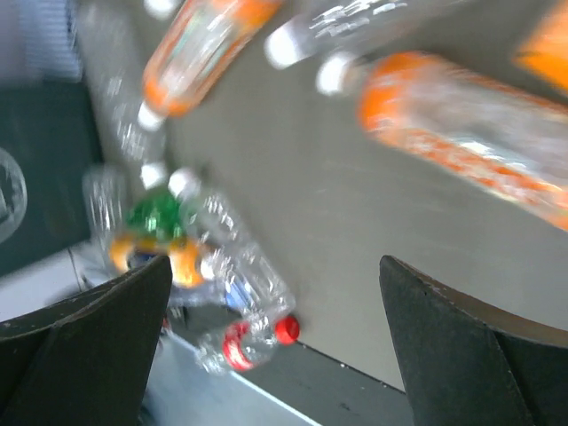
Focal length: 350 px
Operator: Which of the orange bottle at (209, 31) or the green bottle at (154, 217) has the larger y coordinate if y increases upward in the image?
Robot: the orange bottle
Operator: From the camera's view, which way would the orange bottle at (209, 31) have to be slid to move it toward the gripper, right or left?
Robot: right
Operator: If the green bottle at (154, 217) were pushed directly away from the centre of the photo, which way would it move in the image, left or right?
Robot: left
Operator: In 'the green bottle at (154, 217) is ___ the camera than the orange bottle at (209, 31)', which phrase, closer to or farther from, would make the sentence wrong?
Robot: closer to
